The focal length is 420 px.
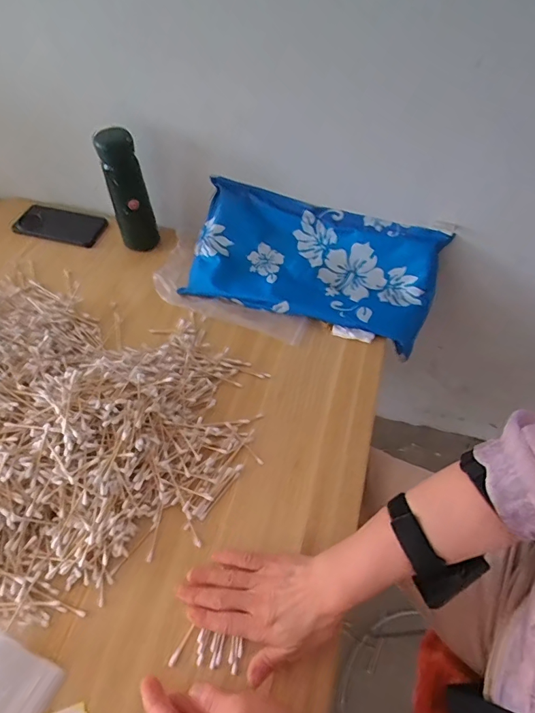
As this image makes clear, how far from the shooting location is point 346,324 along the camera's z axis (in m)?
0.596

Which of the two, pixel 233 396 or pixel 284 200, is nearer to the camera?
pixel 233 396

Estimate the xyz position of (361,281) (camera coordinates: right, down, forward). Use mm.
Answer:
(138, -110, 619)

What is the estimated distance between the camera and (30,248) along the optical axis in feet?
2.297

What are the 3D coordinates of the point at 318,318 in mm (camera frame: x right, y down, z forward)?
(73, -54, 605)

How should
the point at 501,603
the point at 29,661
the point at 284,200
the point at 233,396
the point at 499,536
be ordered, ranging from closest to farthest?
the point at 499,536, the point at 29,661, the point at 501,603, the point at 233,396, the point at 284,200

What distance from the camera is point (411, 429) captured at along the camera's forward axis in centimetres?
95.1

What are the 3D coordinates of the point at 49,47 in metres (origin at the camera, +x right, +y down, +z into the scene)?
(-0.310, -0.439, 0.601)

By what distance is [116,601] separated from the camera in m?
0.430

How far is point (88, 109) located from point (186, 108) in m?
0.169

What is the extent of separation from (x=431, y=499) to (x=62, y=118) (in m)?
0.754

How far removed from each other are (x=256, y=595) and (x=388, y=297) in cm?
41.8

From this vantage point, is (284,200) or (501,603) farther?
(284,200)

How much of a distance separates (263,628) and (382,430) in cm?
63.5

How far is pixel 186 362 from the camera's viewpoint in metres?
0.575

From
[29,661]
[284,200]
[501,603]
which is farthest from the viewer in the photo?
[284,200]

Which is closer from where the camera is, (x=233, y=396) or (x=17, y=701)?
(x=17, y=701)

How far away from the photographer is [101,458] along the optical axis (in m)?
0.465

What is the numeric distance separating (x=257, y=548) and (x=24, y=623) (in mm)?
238

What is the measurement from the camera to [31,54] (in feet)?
2.010

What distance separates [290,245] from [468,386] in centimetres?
41.5

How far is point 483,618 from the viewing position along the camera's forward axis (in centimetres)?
44.3

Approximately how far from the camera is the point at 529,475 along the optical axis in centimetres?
31.3
